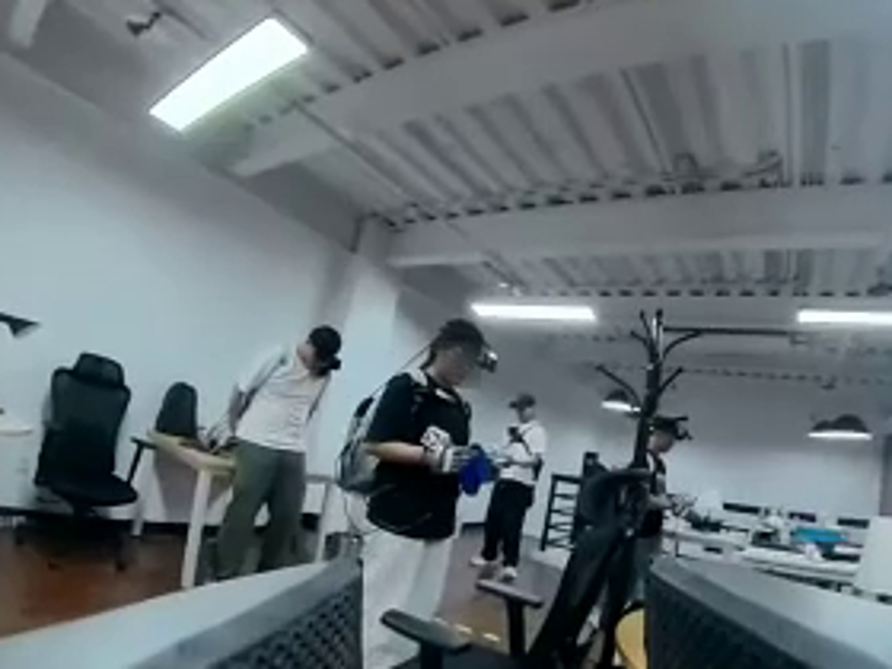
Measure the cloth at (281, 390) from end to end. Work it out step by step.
Actual span ≈ 52.9 cm
Edge pixels: (263, 445), (295, 351)
Span in the image = √((295 - 263)² + (445 - 351)²) = 99 px
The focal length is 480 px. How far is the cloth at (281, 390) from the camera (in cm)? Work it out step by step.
Distance = focal length × actual span / span in the image = 480 × 52.9 / 99 = 256.5 cm
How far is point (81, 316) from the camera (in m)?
2.313
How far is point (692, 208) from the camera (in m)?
2.857
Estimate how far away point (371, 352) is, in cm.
417.9
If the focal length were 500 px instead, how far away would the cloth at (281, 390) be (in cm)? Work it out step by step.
Distance = focal length × actual span / span in the image = 500 × 52.9 / 99 = 267.2 cm
